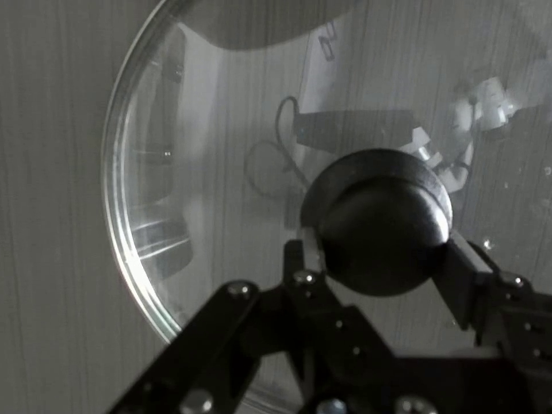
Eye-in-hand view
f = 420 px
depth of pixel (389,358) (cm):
9
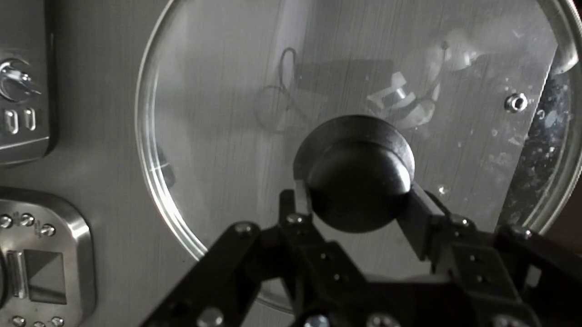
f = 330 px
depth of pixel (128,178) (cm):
34
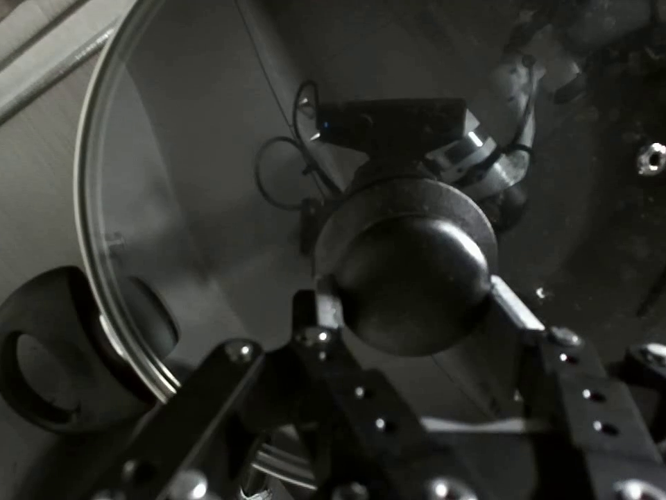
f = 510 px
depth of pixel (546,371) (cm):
12
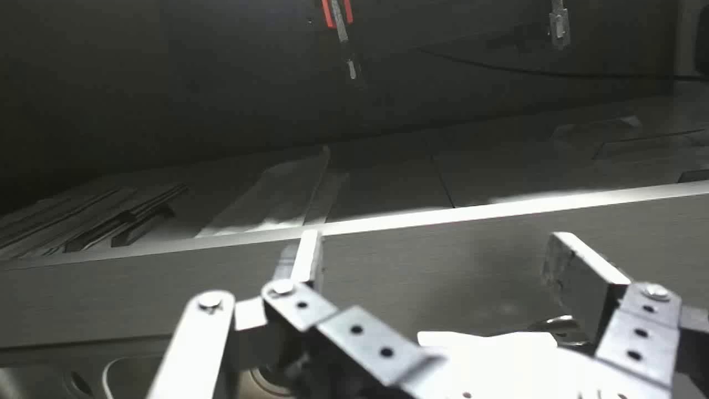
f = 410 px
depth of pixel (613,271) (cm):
13
